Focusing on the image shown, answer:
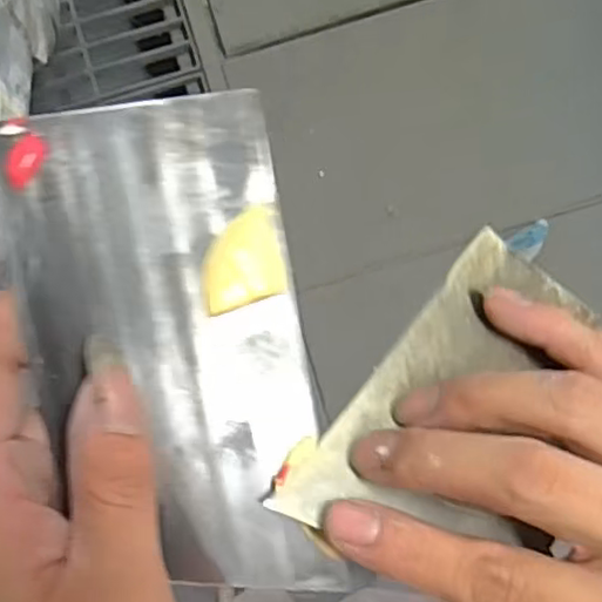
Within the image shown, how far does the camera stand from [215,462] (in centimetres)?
21.0

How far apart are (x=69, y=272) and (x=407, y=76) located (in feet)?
3.484

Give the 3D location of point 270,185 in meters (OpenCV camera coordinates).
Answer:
(-0.009, -0.033, 0.219)

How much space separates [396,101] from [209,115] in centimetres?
103.4

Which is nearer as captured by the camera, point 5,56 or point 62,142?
point 62,142

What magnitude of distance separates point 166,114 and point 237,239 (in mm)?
39

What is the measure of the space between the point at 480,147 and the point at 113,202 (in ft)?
3.458

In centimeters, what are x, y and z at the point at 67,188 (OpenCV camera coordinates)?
(-6.2, -3.0, 20.2)

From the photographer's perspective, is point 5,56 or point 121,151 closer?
point 121,151

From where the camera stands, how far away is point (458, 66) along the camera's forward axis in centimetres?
115.9

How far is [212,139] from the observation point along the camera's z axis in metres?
0.213

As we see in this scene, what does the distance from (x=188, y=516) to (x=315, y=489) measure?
37 millimetres

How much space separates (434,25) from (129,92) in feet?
1.664

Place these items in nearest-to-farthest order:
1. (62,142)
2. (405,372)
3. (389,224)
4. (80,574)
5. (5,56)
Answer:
(80,574), (62,142), (405,372), (5,56), (389,224)

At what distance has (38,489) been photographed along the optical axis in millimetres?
186

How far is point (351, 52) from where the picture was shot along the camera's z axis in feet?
3.901

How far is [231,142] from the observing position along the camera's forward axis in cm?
21.5

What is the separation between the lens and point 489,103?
1.165m

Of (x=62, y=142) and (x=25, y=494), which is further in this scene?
(x=62, y=142)

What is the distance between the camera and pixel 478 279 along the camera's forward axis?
249mm

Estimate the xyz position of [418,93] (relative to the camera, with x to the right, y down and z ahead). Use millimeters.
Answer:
(180, -319, 1188)

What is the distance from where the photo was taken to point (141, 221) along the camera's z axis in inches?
8.15

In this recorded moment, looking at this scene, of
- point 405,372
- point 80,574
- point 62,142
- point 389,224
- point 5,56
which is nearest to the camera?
point 80,574
